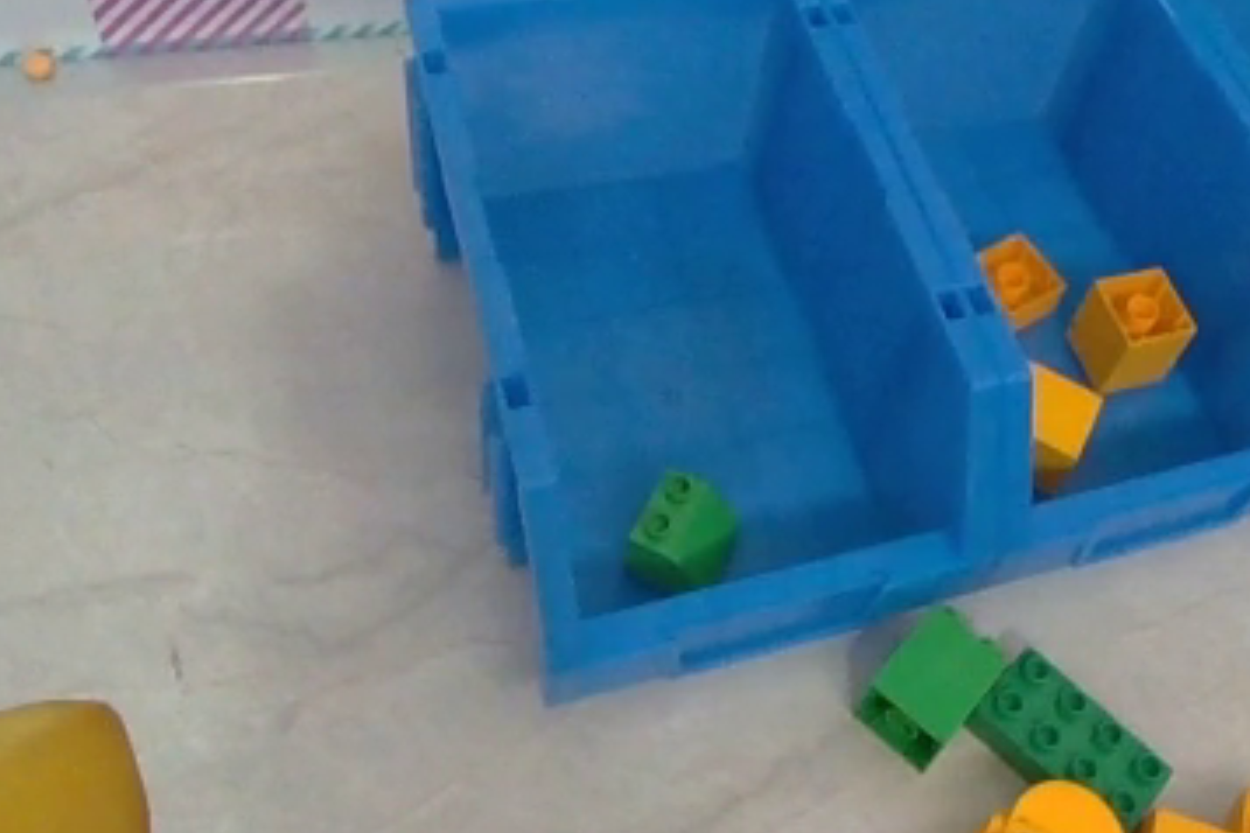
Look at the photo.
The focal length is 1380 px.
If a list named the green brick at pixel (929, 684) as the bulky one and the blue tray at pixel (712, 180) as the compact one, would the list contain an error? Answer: yes
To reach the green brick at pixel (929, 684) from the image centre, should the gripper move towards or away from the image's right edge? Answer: towards
